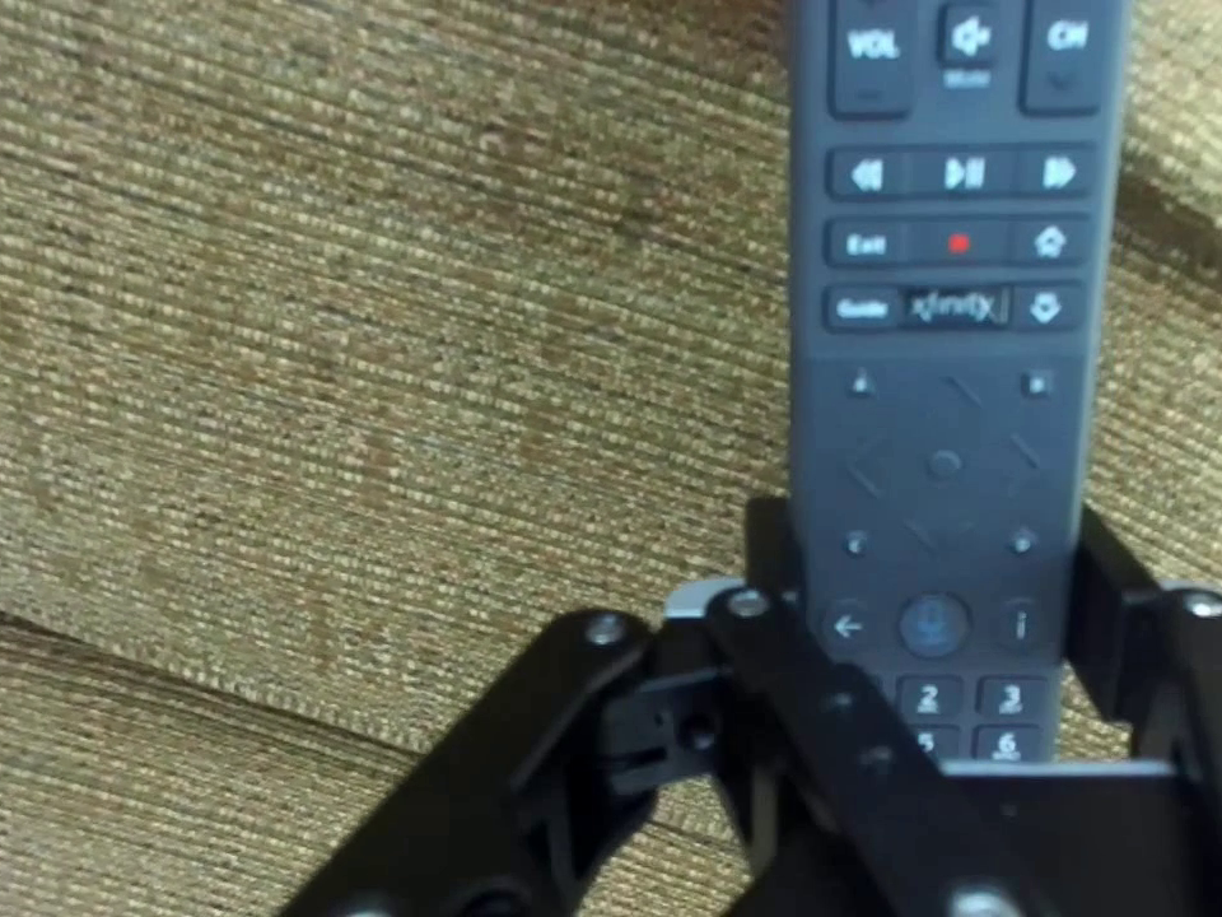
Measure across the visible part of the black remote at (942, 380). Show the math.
Actual span: about 4.5 cm
Opposite edges: (790, 380), (1093, 381)
Apparent span = sqrt((1093 - 790)^2 + (381 - 380)^2) = 303 px
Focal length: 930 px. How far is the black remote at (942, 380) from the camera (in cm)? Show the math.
Distance from the camera = focal length * actual span / apparent span = 930 * 4.5 / 303 = 13.8 cm
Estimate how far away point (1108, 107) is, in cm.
12.7
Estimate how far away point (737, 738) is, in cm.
11.3
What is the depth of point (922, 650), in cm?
15.4
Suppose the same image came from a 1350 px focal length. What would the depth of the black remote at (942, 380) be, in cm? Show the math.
Distance from the camera = focal length * actual span / apparent span = 1350 * 4.5 / 303 = 20.0 cm
